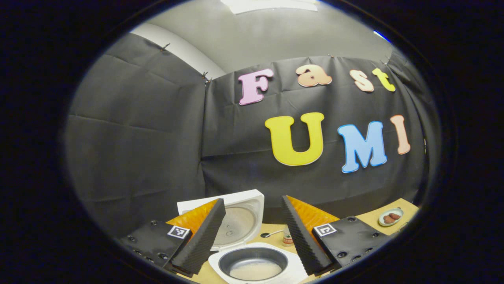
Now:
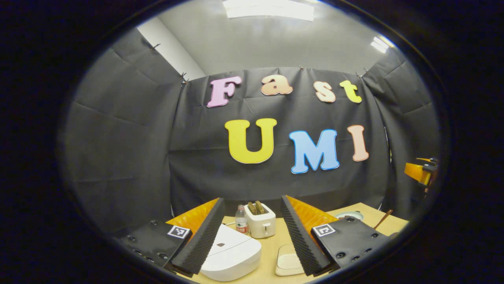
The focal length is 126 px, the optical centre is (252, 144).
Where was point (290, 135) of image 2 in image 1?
[339, 130]
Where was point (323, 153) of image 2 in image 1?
[372, 148]
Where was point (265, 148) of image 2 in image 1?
[314, 146]
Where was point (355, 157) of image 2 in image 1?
[399, 150]
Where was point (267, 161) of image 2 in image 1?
[316, 161]
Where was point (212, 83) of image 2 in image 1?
[240, 78]
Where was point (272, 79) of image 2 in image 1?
[307, 70]
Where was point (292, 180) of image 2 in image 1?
[342, 181]
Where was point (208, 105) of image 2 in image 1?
[241, 102]
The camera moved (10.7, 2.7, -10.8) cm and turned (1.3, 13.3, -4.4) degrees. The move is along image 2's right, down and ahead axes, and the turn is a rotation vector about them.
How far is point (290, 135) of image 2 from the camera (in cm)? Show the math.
Match in image 1: (339, 130)
Lens distortion: too large to triangulate
Depth ~ 83.3 cm
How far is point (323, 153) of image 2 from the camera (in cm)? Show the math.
Match in image 1: (372, 148)
Lens distortion: too large to triangulate
Depth ~ 77.7 cm
